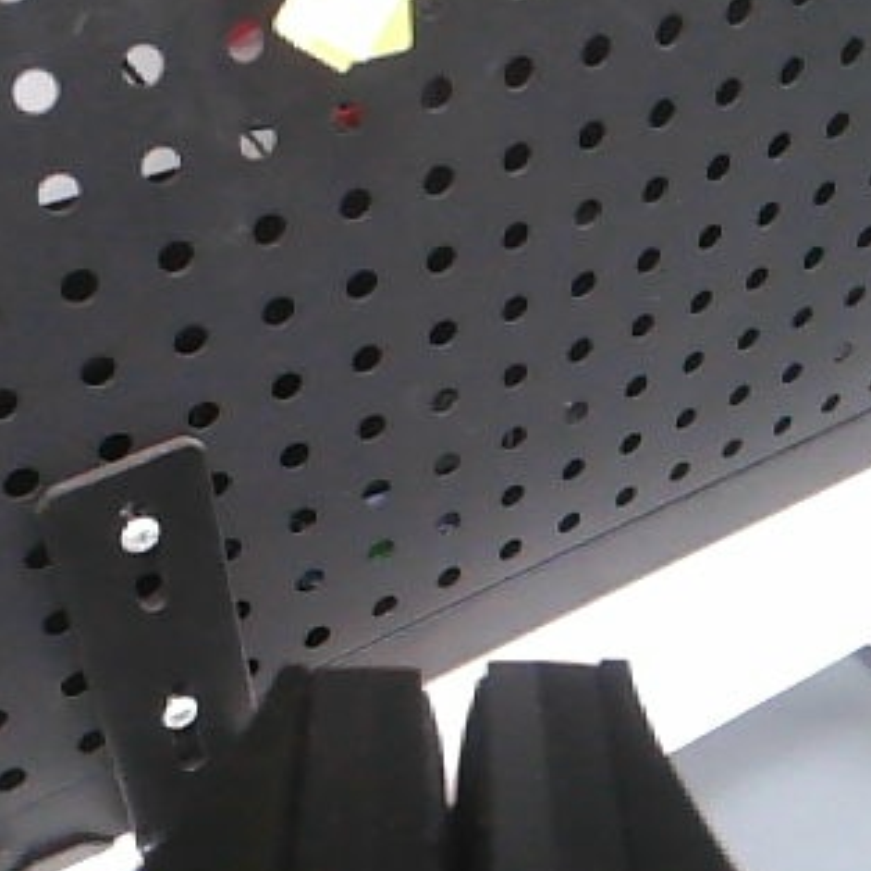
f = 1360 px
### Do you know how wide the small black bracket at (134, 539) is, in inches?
Side to side, the width of the small black bracket at (134, 539) is about 1.1 inches.

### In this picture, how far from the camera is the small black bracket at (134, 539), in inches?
The small black bracket at (134, 539) appears at a camera distance of 9.2 inches.

